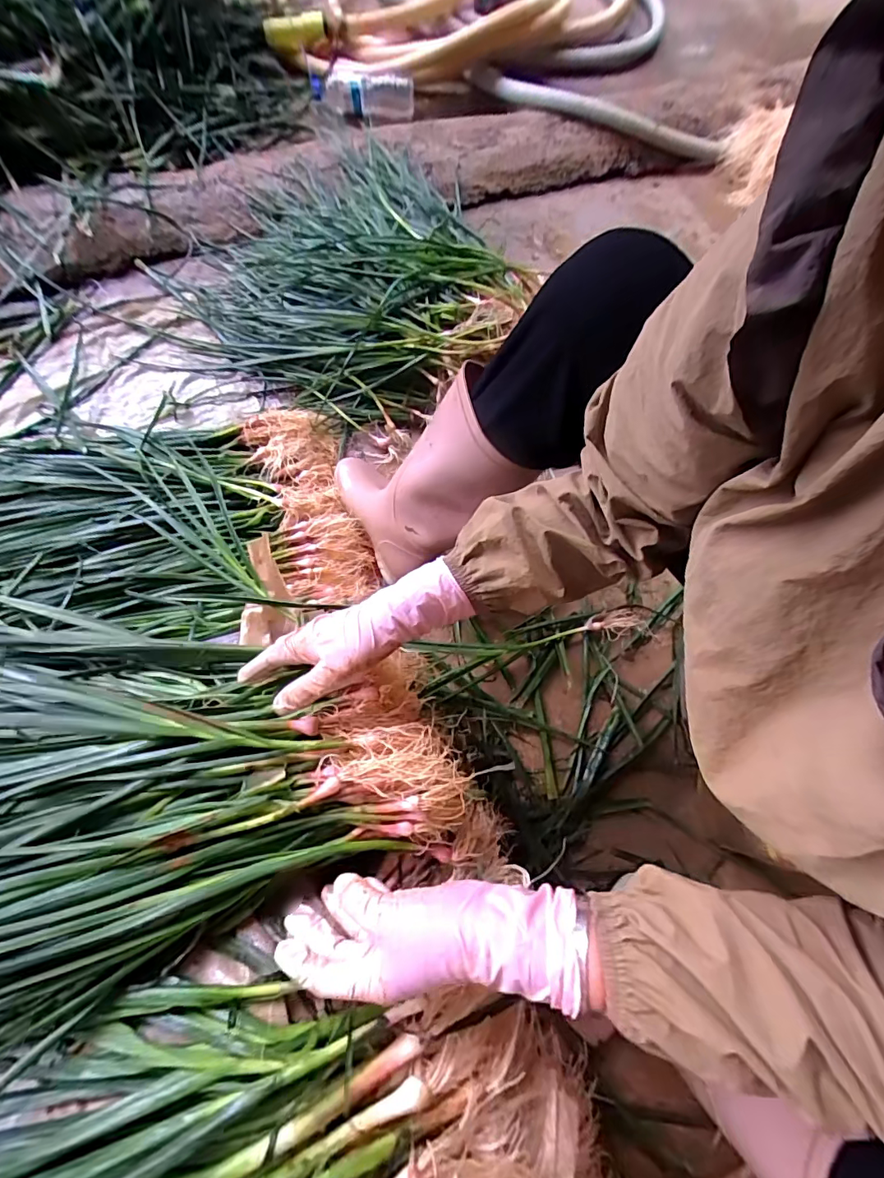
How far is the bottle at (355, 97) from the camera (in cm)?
97.8
